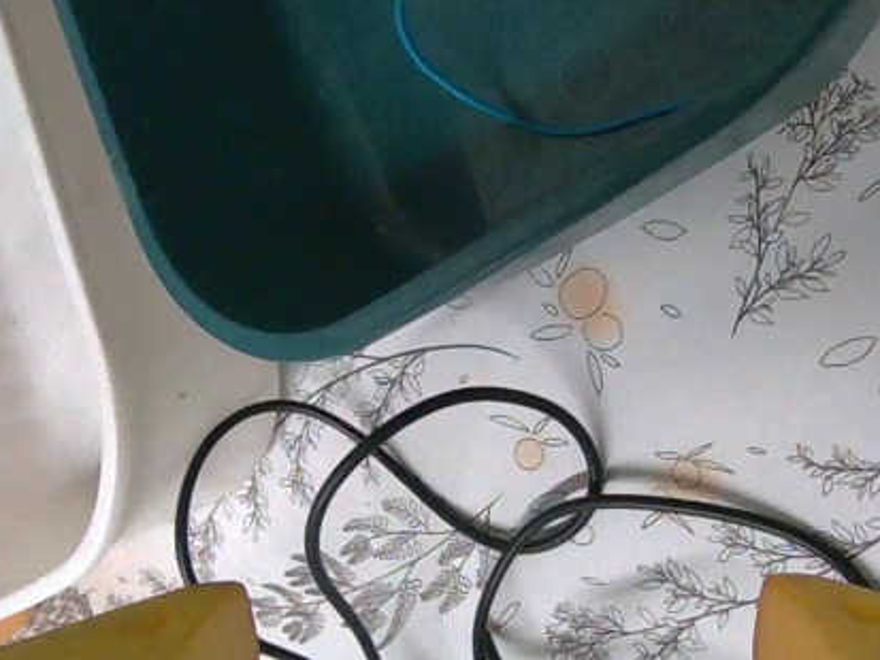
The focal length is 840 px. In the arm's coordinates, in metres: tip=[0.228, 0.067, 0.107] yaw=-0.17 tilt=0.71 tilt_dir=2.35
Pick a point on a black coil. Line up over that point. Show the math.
Black coil: pixel (465, 522)
Where the gripper would land: (767, 455)
Error right in the image ≈ -0.078 m
Error up in the image ≈ -0.027 m
Image right, in the arm's axes = (cos(yaw), sin(yaw)) = (cos(-0.17), sin(-0.17)) = (0.986, -0.169)
Image up, in the arm's axes = (-sin(yaw), cos(yaw)) = (0.169, 0.986)
Move = error right × image right + error up × image up = -0.078 × (0.986, -0.169) + (-0.027) × (0.169, 0.986) = (-0.081, -0.013) m
Goal = tip + move = (0.228, 0.067) + (-0.081, -0.013) = (0.147, 0.054) m
Length of the move = √((-0.081)² + (-0.013)²) = 0.082 m
Lined up to begin with (within 0.02 m)? 0.082 ≥ 0.02, so no
